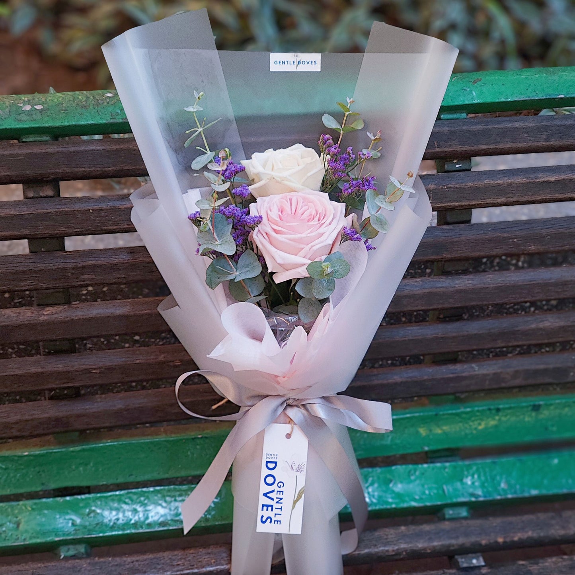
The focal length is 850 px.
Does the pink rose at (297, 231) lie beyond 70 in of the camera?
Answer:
No.
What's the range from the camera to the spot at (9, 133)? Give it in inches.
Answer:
32.5 in.
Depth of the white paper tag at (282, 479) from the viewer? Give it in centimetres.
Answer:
74.3 cm.
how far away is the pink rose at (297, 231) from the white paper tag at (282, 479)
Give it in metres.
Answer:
0.222 m.
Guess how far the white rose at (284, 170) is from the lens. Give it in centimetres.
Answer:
70.7 cm.
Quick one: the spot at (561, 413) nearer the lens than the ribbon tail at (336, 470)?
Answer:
No.
